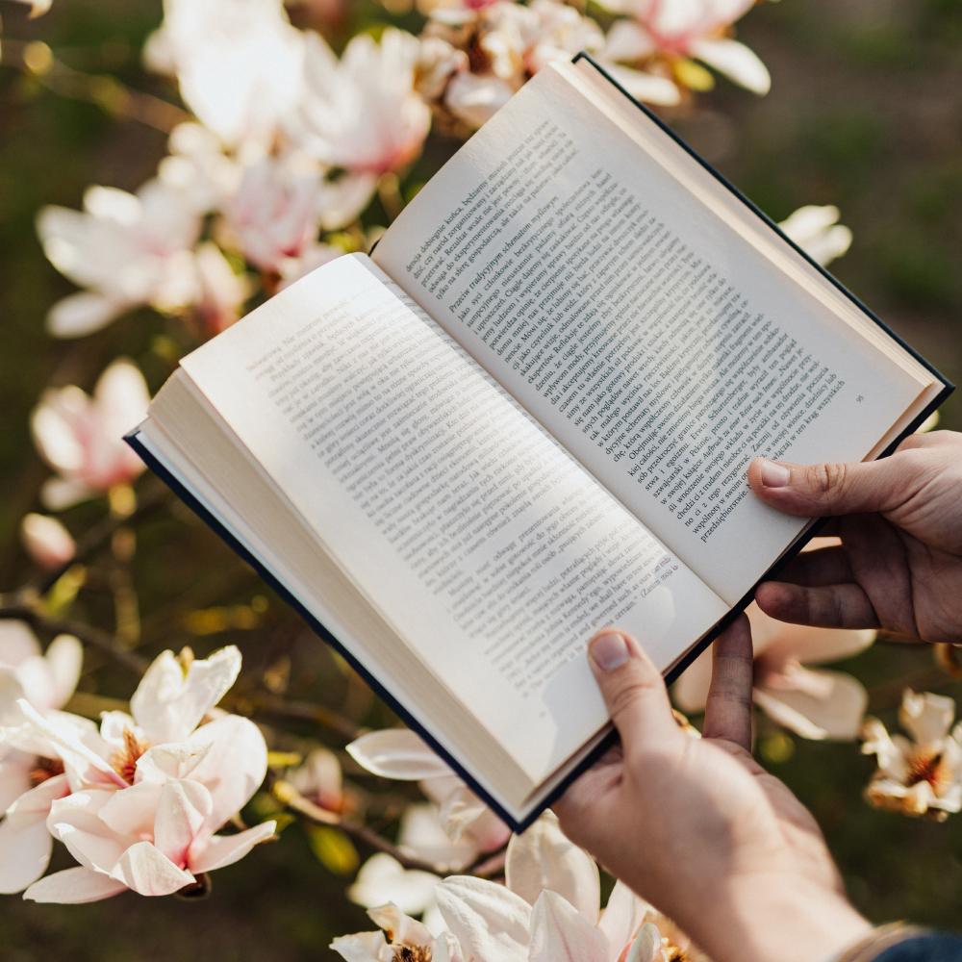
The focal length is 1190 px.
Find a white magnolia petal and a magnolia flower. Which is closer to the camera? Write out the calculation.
White magnolia petal: at (230, 765), depth ≈ 44.9 cm
Magnolia flower: at (790, 678), depth ≈ 55.2 cm
Compare the depths: 44.9 < 55.2
Closer to the camera: white magnolia petal
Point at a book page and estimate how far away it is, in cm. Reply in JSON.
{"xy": [639, 327], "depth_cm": 51.0}
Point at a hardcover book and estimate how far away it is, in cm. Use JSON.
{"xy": [533, 425], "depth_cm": 49.7}
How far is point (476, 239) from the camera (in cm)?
51.1
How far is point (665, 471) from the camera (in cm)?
49.9
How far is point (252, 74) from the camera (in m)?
0.569
